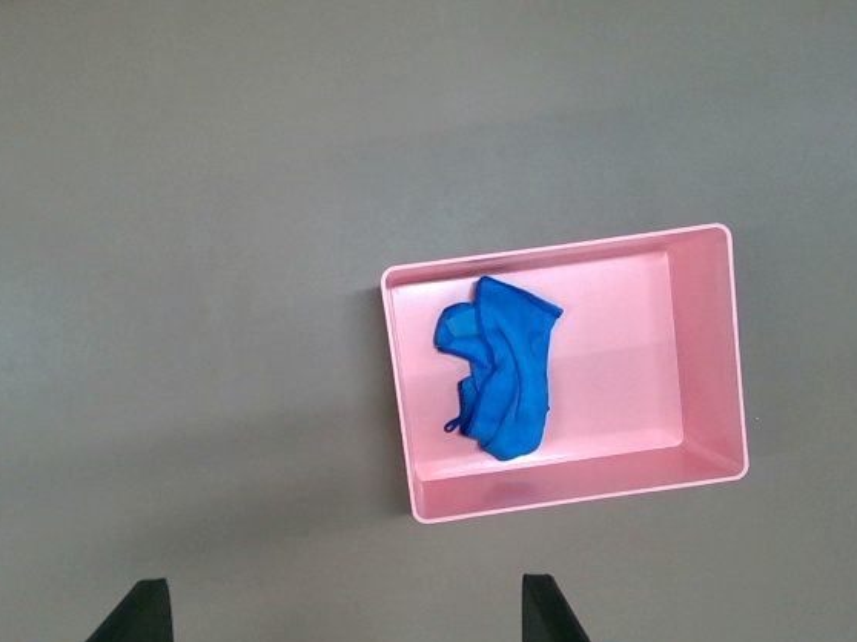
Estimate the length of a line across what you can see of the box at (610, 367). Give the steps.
Real span ≈ 33.2 cm
Edges: (397, 396), (738, 351)
Span in the image = √((738 - 397)² + (396 - 351)²) = 344 px
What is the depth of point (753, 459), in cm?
65.9
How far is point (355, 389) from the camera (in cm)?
64.9
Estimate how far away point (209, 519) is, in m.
0.664
